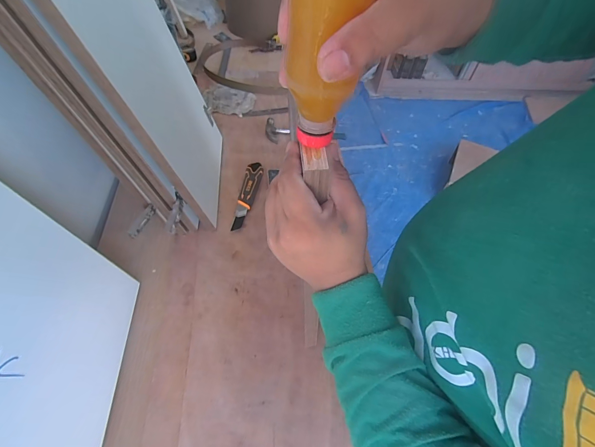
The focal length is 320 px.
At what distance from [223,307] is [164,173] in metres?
0.290

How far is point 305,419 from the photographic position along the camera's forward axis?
21.19 inches

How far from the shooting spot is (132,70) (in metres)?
0.727

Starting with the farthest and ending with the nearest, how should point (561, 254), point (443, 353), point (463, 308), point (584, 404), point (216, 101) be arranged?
point (216, 101)
point (443, 353)
point (463, 308)
point (561, 254)
point (584, 404)

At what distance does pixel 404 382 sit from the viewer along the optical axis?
9.82 inches

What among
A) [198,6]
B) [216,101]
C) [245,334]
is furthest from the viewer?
[198,6]

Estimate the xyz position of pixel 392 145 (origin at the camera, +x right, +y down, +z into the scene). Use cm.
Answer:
(57.7, -47.1, 193.9)

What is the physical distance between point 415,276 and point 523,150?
13.0cm

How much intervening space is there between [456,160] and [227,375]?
162.7cm

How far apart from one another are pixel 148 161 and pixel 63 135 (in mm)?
234

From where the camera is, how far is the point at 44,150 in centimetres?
64.0

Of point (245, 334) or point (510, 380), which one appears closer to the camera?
point (510, 380)

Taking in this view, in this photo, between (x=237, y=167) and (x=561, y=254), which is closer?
(x=561, y=254)

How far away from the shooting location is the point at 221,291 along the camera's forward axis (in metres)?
0.676

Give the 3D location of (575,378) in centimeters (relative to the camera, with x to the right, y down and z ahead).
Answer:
(12.8, 7.1, 14.7)

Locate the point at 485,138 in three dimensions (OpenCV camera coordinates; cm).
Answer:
(119.2, -54.0, 202.7)

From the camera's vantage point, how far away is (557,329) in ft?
0.536

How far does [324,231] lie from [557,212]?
147 mm

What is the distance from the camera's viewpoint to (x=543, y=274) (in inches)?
7.23

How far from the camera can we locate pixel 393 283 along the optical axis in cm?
33.8

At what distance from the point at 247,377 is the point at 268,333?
0.086 m

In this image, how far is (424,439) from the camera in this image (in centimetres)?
23.5

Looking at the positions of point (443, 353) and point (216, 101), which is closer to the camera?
point (443, 353)
